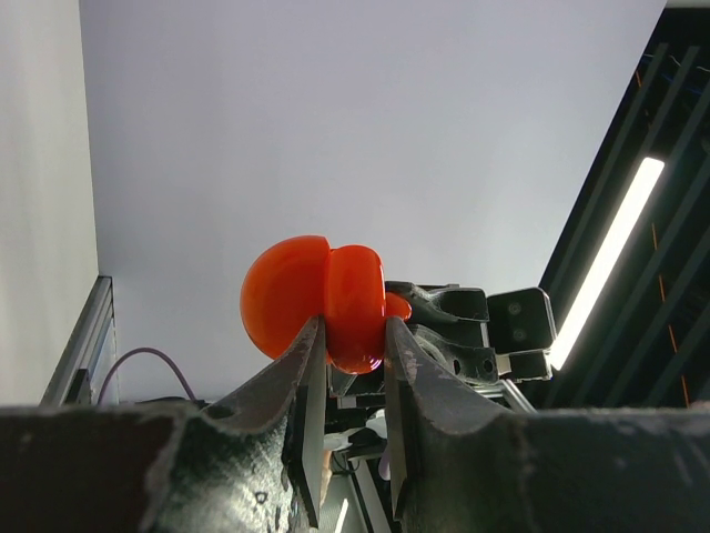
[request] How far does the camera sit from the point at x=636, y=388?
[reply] 83.7 in
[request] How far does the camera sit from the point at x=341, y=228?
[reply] 31.4 in
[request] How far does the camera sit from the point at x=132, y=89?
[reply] 23.4 in
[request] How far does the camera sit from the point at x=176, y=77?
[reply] 23.8 in
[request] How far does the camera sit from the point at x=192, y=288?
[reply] 30.2 in
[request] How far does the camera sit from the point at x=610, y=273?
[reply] 85.0 in
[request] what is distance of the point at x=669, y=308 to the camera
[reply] 79.5 in
